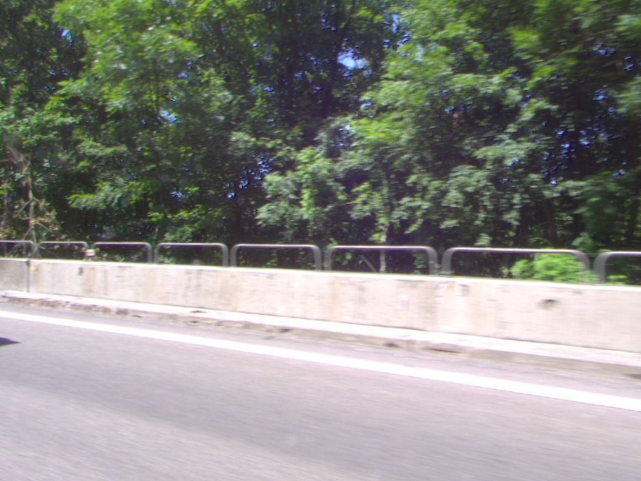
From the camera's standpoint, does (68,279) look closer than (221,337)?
No

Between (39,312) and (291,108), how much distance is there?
11103 millimetres

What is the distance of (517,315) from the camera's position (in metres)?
7.24

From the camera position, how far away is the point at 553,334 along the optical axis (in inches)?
274

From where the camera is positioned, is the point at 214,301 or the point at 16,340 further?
the point at 214,301

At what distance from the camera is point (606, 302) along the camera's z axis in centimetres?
661

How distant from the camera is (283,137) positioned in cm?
1740

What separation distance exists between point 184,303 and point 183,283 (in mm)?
346

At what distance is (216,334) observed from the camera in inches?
350

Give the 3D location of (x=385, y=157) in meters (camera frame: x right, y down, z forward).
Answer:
(1.56, -1.88, 13.89)

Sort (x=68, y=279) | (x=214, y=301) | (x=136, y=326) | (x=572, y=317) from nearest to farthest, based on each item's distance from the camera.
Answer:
(x=572, y=317) → (x=136, y=326) → (x=214, y=301) → (x=68, y=279)

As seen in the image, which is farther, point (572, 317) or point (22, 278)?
point (22, 278)

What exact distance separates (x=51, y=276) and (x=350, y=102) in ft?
31.0

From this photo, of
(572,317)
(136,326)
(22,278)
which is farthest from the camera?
(22,278)

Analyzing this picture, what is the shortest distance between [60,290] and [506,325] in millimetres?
9979

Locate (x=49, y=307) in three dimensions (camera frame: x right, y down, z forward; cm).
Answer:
(-518, 124, 1211)

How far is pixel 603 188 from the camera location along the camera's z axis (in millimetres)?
11619

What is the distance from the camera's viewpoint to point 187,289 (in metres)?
11.0

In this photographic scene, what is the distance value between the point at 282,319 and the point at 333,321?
884 mm

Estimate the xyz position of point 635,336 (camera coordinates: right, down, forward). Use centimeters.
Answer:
(354, 104, 639)

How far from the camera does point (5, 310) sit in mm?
11881

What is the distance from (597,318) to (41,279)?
11808mm

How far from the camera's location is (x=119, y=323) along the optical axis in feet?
32.9
